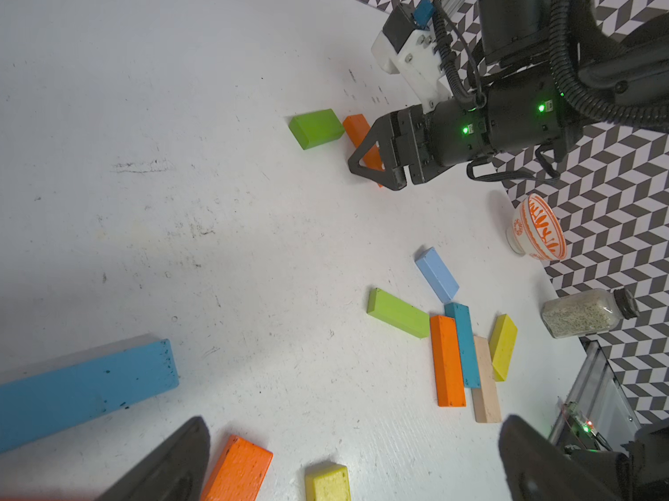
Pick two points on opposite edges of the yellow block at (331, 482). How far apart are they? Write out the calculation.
Actual size ≈ 3.2 cm
Edge pixels: (304, 482), (349, 482)
Size in pixels = 349 - 304 = 45 px
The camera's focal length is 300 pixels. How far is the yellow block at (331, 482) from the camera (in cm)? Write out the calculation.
Depth = focal length × actual size / size in pixels = 300 × 3.2 / 45 = 21.3 cm
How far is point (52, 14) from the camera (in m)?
0.226
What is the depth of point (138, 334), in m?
0.187
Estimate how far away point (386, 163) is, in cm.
30.3
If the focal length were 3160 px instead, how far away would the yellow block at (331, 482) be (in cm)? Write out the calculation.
Depth = focal length × actual size / size in pixels = 3160 × 3.2 / 45 = 224.7 cm
